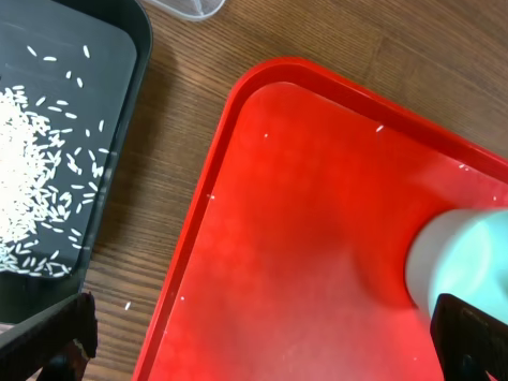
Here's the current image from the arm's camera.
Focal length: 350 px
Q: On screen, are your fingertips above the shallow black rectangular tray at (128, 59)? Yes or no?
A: no
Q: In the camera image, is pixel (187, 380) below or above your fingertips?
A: below
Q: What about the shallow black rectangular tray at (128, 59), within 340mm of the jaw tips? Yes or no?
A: yes
